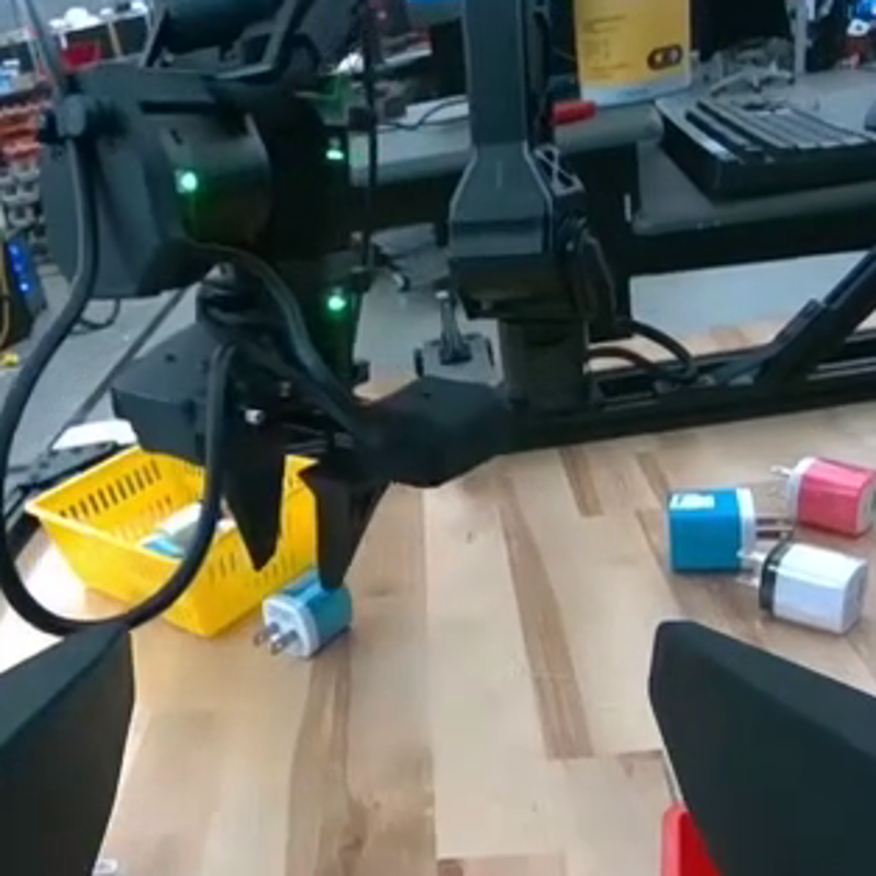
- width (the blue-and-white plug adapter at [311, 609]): 4 centimetres
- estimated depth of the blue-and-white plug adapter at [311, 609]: 43 centimetres
